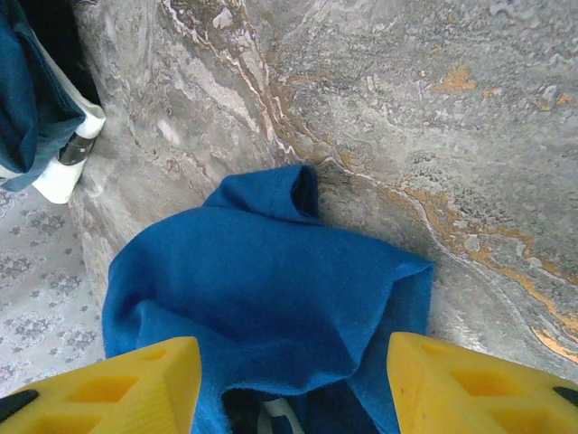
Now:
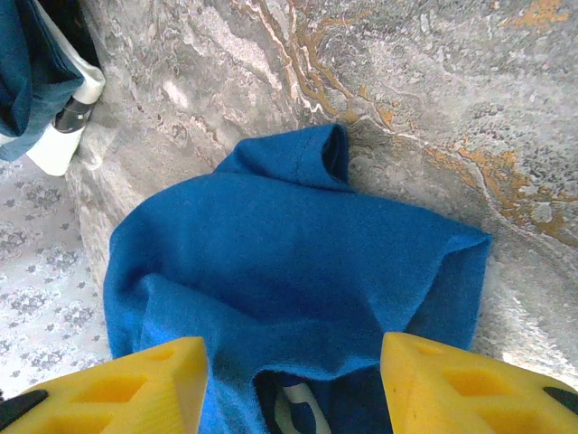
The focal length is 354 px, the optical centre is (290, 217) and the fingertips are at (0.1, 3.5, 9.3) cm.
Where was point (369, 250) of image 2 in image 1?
[333, 277]
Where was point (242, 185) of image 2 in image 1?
[226, 219]
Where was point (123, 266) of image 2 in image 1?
[120, 293]
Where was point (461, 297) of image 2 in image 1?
[412, 318]
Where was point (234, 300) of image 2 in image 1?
[218, 325]
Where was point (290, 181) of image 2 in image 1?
[266, 215]
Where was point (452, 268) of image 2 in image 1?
[404, 291]
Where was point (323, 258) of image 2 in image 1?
[295, 284]
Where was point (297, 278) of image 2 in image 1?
[273, 303]
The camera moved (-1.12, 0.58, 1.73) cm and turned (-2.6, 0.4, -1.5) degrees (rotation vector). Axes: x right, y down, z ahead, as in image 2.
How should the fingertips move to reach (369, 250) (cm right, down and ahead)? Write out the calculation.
In image 1: (333, 277)
Lens distortion: small
With the camera's turn undone = (333, 277) rotated by (2.6, -0.4, 1.5) degrees = (329, 262)
Parallax in x = 329 − 369 = -40 px
Pixels from centre = 329 − 290 = 39 px
Depth = (focal length × move right − pixels from centre × move ahead) ÷ parallax = (354 × (-1.12) − 39 × 1.73) ÷ (-40) = (-396.48 − 67.47) ÷ (-40) = -463.95 ÷ (-40) = 11.6 cm
Right of the camera = (x − centre x) × depth ÷ focal length = (369 − 290) × 11.6 ÷ 354 = 2.6 cm
Down from the camera = (y − centre y) × depth ÷ focal length = (250 − 217) × 11.6 ÷ 354 = 1.1 cm
Offset = (right, down, depth) − fingertips = (2.6, 1.1, 11.6) − (0.1, 3.5, 9.3) = (2.5, -2.4, 2.3) cm
Is that point where the fingertips would close? no
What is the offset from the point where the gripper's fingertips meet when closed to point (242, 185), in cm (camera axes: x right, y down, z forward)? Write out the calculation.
In image 1: (226, 219)
Lens distortion: small
With the camera's turn undone = (226, 219) rotated by (2.6, -0.4, 1.5) degrees = (224, 201)
Parallax in x = 224 − 242 = -18 px
Pixels from centre = 224 − 290 = -66 px
Depth = (focal length × move right − pixels from centre × move ahead) ÷ parallax = (354 × (-1.12) − (-66) × 1.73) ÷ (-18) = (-396.48 − (-114.18)) ÷ (-18) = -282.3 ÷ (-18) = 15.7 cm
Right of the camera = (x − centre x) × depth ÷ focal length = (242 − 290) × 15.7 ÷ 354 = -2.1 cm
Down from the camera = (y − centre y) × depth ÷ focal length = (185 − 217) × 15.7 ÷ 354 = -1.4 cm
Offset = (right, down, depth) − fingertips = (-2.1, -1.4, 15.7) − (0.1, 3.5, 9.3) = (-2.2, -4.9, 6.4) cm
Is that point where the fingertips would close? no
